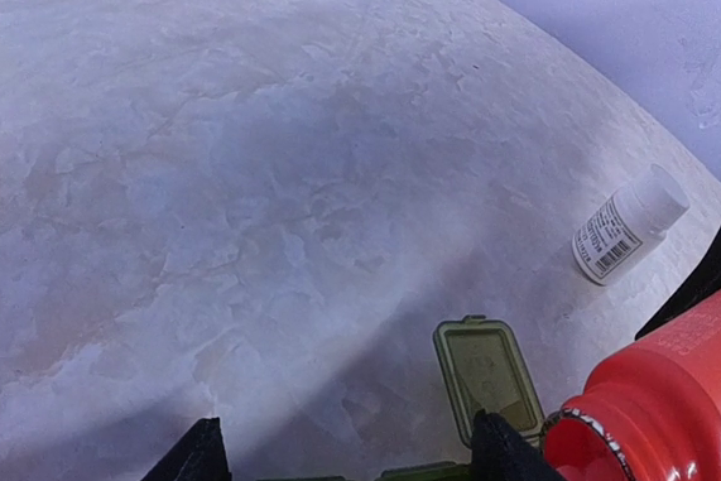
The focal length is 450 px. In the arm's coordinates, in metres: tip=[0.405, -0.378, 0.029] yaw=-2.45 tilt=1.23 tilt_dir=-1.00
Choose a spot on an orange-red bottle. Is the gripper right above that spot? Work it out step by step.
Orange-red bottle: at (652, 437)
Spot straight below the gripper: (324, 457)
Offset right in the image ≈ 0.043 m
Offset up in the image ≈ -0.016 m, after correcting for the viewing angle (in raw pixels, the point is above the landing spot)
Image right, in the arm's axes = (cos(yaw), sin(yaw)) = (cos(-2.45), sin(-2.45)) = (-0.770, -0.638)
Image up, in the arm's axes = (-sin(yaw), cos(yaw)) = (0.638, -0.770)
Move = offset right × image right + offset up × image up = 0.043 × (-0.770, -0.638) + (-0.016) × (0.638, -0.770) = (-0.043, -0.015) m
Target = tip + move = (0.405, -0.378) + (-0.043, -0.015) = (0.362, -0.393) m
Length of the move = √((-0.043)² + (-0.015)²) = 0.046 m
Lined up (within 0.02 m)? 0.046 ≥ 0.02, so no
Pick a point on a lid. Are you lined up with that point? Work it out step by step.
Lid: at (484, 368)
Spot straight below the gripper: (324, 457)
Offset right in the image ≈ 0.043 m
Offset up in the image ≈ 0.023 m
Image right, in the arm's axes = (cos(yaw), sin(yaw)) = (cos(-2.45), sin(-2.45)) = (-0.770, -0.638)
Image up, in the arm's axes = (-sin(yaw), cos(yaw)) = (0.638, -0.770)
Move = offset right × image right + offset up × image up = 0.043 × (-0.770, -0.638) + 0.023 × (0.638, -0.770) = (-0.018, -0.045) m
Target = tip + move = (0.405, -0.378) + (-0.018, -0.045) = (0.387, -0.423) m
Length of the move = √((-0.018)² + (-0.045)²) = 0.048 m
Lined up (within 0.02 m)? 0.048 ≥ 0.02, so no
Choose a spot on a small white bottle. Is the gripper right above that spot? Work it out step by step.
Small white bottle: at (629, 226)
Spot straight below the gripper: (324, 457)
Offset right in the image ≈ 0.130 m
Offset up in the image ≈ 0.087 m
Image right, in the arm's axes = (cos(yaw), sin(yaw)) = (cos(-2.45), sin(-2.45)) = (-0.770, -0.638)
Image up, in the arm's axes = (-sin(yaw), cos(yaw)) = (0.638, -0.770)
Move = offset right × image right + offset up × image up = 0.130 × (-0.770, -0.638) + 0.087 × (0.638, -0.770) = (-0.045, -0.150) m
Target = tip + move = (0.405, -0.378) + (-0.045, -0.150) = (0.360, -0.528) m
Length of the move = √((-0.045)² + (-0.150)²) = 0.157 m
Lined up (within 0.02 m)? 0.157 ≥ 0.02, so no
